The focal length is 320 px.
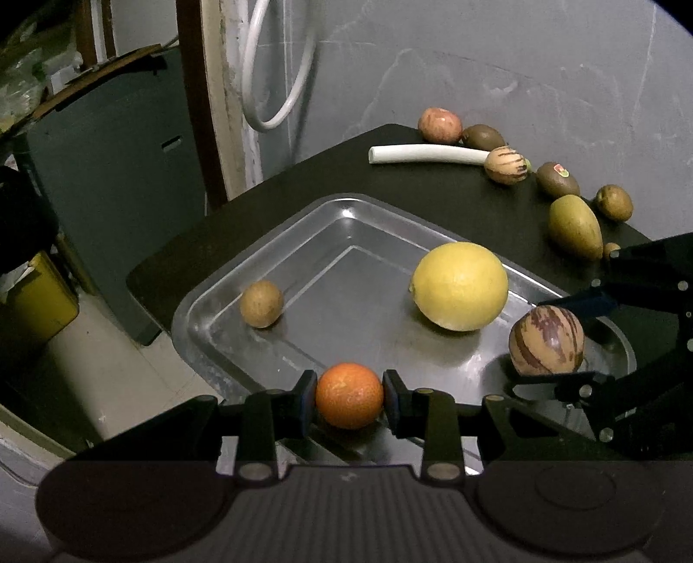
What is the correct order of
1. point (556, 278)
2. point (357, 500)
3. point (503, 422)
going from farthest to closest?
point (556, 278)
point (503, 422)
point (357, 500)

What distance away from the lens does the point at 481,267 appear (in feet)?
0.594

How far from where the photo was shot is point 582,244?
0.829ft

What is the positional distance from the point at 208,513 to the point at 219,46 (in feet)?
2.180

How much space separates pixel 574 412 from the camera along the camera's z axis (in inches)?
6.86

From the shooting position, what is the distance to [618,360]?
192 millimetres

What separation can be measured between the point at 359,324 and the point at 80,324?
1478 millimetres

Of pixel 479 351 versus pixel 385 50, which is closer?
pixel 479 351

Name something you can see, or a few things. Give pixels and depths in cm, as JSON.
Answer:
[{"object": "metal tray", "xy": [347, 226], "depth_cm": 28.2}]

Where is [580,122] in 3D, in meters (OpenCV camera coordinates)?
(0.323, -0.262, 0.327)

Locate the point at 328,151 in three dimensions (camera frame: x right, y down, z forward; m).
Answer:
(-0.035, -0.203, 0.396)

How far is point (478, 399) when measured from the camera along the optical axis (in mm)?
184

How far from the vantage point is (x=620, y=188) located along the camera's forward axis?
328 mm

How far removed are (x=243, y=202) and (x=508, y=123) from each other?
39.7cm

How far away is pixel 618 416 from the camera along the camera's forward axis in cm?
10.4

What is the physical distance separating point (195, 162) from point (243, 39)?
1.858 ft

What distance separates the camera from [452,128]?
41.0 cm

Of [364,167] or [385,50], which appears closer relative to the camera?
[364,167]
